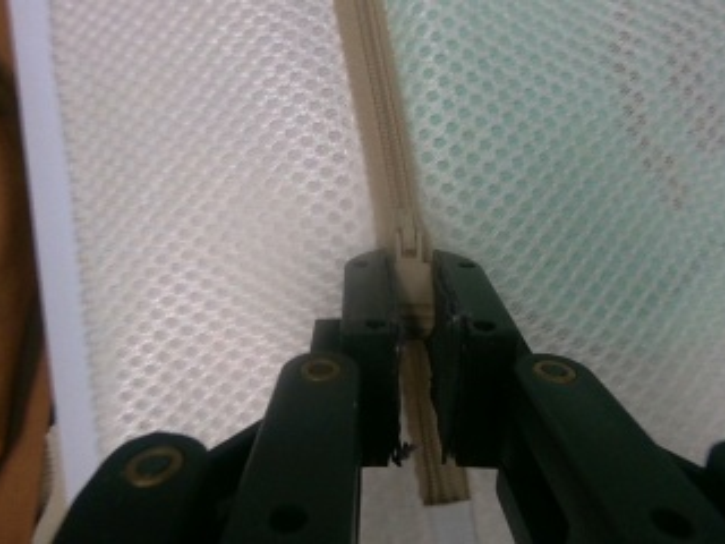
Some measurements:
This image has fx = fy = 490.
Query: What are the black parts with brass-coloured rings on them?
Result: They are the linked fingers of the gripper.
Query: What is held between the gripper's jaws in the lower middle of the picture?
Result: It is the beige slider and pull tab of a zipper.
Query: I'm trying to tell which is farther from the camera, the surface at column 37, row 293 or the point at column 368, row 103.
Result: the surface at column 37, row 293
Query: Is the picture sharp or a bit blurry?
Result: A bit soft and blurry.
